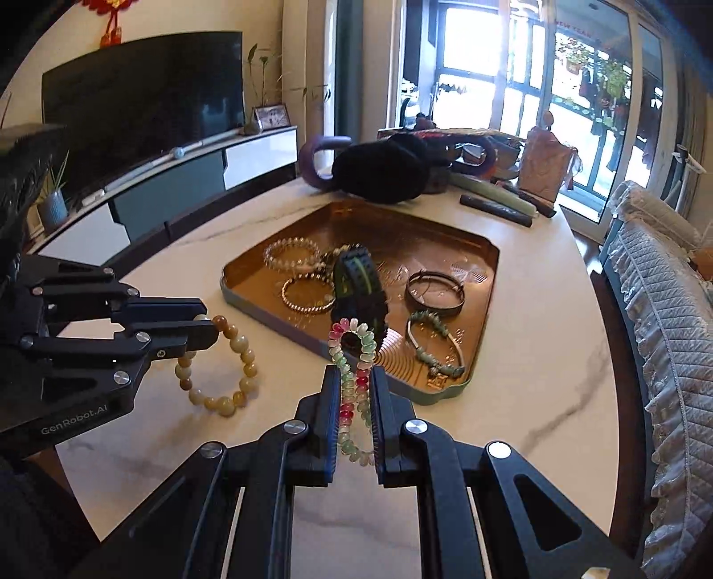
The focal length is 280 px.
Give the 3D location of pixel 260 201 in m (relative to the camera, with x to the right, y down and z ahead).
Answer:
(-0.165, -0.178, 0.439)

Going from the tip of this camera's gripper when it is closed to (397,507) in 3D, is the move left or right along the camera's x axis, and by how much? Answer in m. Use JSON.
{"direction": "right", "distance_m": 0.024}

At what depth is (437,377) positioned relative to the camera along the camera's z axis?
0.198 metres

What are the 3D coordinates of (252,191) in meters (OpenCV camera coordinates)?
(-0.598, -0.648, 1.424)

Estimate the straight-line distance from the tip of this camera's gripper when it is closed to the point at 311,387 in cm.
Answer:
7.2

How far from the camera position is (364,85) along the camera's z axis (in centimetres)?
160.7

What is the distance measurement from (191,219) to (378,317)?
136.8 cm

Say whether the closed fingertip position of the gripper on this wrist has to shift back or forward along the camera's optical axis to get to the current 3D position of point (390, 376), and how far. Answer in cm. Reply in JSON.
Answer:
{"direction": "forward", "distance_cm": 5.0}

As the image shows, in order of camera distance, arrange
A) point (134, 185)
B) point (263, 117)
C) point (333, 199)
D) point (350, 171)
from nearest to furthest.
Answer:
point (350, 171)
point (333, 199)
point (134, 185)
point (263, 117)

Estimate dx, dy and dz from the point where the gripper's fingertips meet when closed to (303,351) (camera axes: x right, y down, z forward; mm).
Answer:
(-41, 2, 83)

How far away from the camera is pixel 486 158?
0.504m

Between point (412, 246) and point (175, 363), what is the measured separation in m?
0.292

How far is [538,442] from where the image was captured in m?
0.152

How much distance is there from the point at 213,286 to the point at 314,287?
4.45 inches

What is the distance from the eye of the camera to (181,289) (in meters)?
0.265

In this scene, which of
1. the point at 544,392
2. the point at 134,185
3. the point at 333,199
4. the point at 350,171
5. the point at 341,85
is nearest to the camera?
the point at 544,392

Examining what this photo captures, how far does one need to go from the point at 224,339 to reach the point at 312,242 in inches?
6.30

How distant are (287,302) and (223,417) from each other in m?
0.120

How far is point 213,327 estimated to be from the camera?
13.9 cm

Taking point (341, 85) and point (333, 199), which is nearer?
point (333, 199)

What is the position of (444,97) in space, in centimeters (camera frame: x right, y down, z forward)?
(110.4, -254.0, 255.9)

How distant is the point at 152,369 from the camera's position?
0.609 ft

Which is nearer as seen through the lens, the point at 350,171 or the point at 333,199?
the point at 350,171

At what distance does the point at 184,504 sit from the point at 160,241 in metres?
1.390

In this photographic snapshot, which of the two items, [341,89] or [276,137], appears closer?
[276,137]

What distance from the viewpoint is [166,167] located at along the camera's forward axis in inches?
33.75

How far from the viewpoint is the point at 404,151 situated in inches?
13.51
